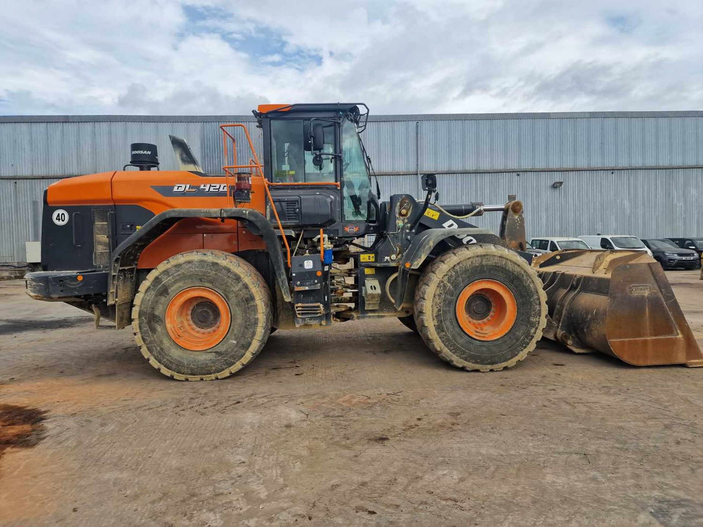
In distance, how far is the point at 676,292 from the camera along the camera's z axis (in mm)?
12008

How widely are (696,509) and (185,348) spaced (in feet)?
14.1

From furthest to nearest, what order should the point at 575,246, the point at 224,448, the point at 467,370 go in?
the point at 575,246 > the point at 467,370 > the point at 224,448

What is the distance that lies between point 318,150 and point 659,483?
4.13m

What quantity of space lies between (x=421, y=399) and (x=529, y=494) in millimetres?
1540

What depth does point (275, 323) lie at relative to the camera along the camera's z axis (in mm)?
5281

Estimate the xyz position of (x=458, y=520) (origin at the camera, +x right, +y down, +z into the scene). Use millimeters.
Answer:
(560, 1348, 2346)

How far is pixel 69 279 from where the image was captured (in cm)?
477

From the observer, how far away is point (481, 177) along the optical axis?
72.2 ft

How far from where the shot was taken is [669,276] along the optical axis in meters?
17.0

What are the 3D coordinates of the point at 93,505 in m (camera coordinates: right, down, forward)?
(-1.46, 1.37, 2.53)

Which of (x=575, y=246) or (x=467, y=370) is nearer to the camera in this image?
(x=467, y=370)

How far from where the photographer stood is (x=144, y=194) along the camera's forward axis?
511 centimetres

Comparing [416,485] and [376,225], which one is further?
[376,225]

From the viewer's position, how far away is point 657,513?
237 cm

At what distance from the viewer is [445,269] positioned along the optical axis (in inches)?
191

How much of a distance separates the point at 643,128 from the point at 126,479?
27.2 metres

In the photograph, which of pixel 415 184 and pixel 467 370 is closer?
pixel 467 370

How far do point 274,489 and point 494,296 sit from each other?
3.31m

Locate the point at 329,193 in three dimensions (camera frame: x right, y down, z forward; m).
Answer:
(-0.26, -0.82, 5.27)

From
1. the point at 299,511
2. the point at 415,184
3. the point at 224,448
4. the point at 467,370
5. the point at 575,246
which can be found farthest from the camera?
the point at 415,184

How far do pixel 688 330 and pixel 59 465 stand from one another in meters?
5.99

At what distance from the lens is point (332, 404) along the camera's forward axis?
13.1 ft
